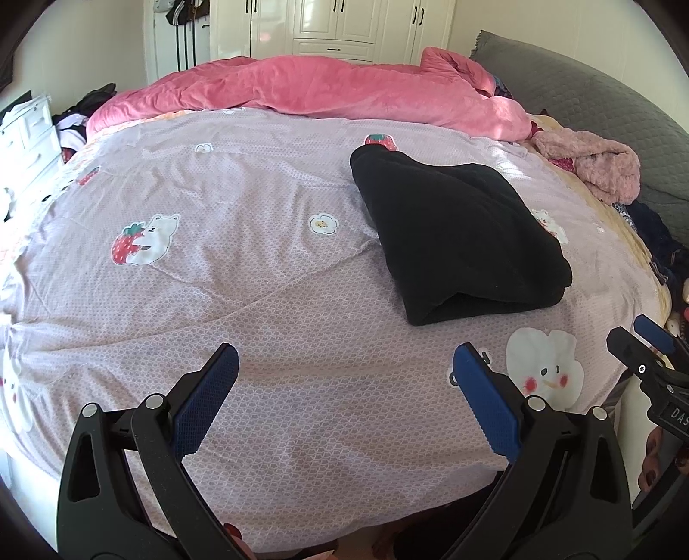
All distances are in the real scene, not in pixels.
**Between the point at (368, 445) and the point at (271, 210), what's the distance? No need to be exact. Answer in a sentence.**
The distance is about 26 centimeters.

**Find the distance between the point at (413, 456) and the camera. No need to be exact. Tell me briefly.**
About 14 centimeters from the camera.

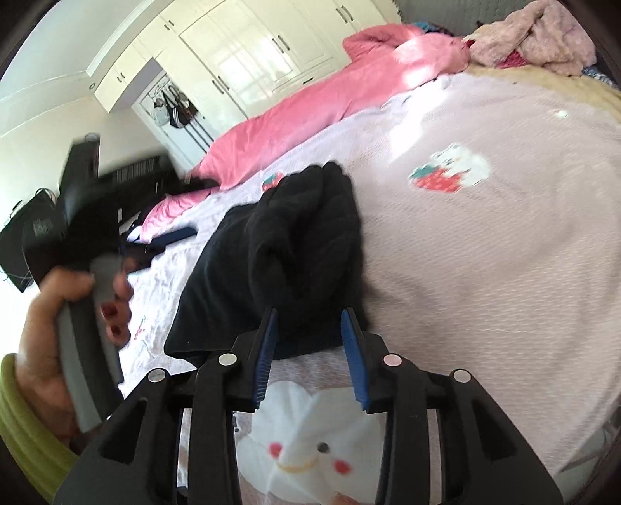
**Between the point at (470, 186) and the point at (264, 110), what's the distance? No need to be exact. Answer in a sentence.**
The distance is about 272 centimeters.

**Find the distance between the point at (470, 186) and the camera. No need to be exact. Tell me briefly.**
About 18 centimeters from the camera.

